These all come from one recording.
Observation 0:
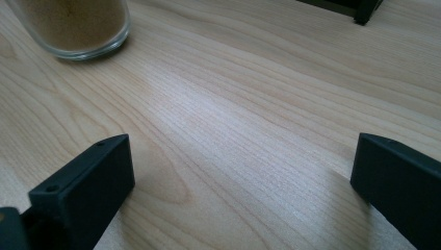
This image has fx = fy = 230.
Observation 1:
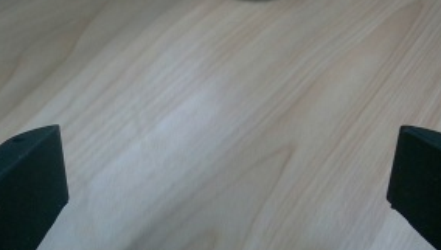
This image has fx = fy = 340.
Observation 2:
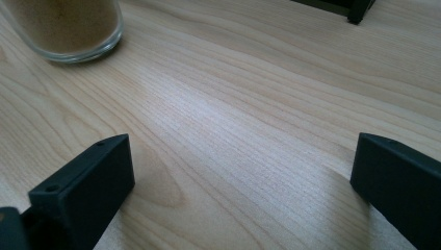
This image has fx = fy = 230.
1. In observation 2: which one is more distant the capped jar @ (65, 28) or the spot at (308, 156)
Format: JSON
{"result": "capped jar @ (65, 28)"}
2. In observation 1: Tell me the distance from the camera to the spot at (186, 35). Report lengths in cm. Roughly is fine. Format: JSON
{"result_cm": 18}
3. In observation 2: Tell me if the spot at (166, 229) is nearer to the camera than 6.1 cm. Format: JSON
{"result": false}
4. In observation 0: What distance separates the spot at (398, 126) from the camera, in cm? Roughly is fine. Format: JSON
{"result_cm": 15}
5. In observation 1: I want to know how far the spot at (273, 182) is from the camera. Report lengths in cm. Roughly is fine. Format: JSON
{"result_cm": 13}
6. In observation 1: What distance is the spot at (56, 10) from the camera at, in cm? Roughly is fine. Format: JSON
{"result_cm": 18}
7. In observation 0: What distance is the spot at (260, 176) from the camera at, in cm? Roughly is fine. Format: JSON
{"result_cm": 13}
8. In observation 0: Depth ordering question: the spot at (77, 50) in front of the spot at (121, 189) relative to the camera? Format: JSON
{"result": false}
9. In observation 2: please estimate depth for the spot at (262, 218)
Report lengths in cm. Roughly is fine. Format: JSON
{"result_cm": 12}
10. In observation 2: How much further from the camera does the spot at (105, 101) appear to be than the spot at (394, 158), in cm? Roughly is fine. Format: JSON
{"result_cm": 9}
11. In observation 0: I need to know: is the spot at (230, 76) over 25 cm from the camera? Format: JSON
{"result": false}
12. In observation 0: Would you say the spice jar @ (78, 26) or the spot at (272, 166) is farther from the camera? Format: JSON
{"result": "spice jar @ (78, 26)"}
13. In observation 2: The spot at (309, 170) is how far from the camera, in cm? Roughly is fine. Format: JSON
{"result_cm": 13}
